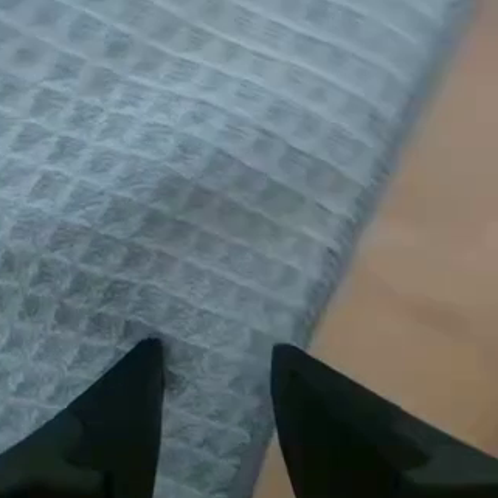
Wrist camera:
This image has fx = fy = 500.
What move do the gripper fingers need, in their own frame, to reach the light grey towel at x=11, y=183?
Reaching the light grey towel means the fingers travel 4.2 cm left, 3.9 cm up and 0.3 cm back.
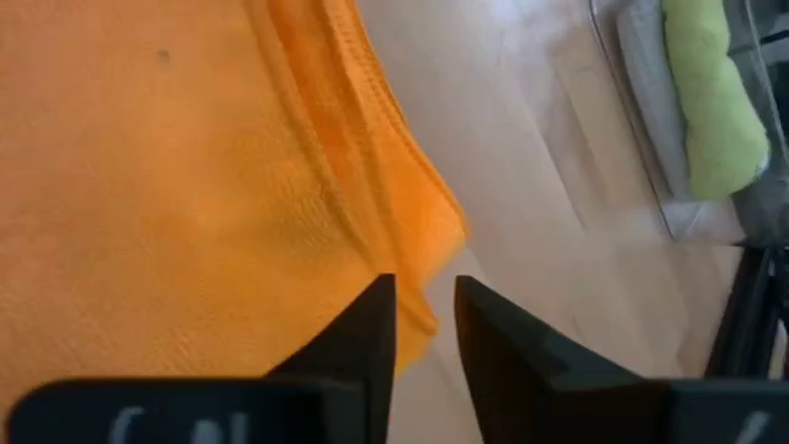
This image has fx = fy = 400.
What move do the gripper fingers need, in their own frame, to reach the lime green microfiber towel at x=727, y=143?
Reaching the lime green microfiber towel means the fingers travel 23.8 cm right, 0.6 cm up and 20.4 cm forward.
